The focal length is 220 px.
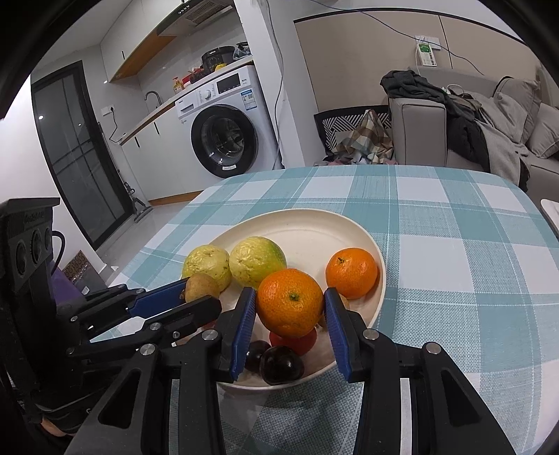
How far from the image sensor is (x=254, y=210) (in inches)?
13.03

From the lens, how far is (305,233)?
0.236m

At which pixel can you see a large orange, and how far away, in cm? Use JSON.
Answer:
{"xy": [290, 303], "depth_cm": 10.8}

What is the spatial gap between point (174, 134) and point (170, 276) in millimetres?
1469

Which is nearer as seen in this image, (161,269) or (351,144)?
(161,269)

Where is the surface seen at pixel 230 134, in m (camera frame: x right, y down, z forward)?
(-0.413, -0.746, 1.307)

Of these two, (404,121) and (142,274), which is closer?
(142,274)

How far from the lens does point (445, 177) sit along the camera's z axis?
0.904 ft

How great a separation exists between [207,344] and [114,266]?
184.2 cm

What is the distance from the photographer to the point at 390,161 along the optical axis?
1.042m

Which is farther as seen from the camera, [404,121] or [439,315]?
[404,121]

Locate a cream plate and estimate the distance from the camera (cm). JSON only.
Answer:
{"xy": [300, 228], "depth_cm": 24.3}

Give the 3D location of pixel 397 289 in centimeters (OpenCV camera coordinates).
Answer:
(9.0, 4.0, 16.3)

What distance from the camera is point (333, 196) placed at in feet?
1.006

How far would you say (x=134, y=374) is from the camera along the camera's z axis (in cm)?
5.0

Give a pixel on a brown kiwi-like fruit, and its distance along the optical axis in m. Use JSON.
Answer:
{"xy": [201, 287], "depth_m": 0.143}

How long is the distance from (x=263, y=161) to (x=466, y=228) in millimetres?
1100

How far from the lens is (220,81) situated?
0.855 m

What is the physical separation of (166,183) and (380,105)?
6.047ft

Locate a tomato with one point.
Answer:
[297, 341]

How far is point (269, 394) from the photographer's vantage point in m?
0.123
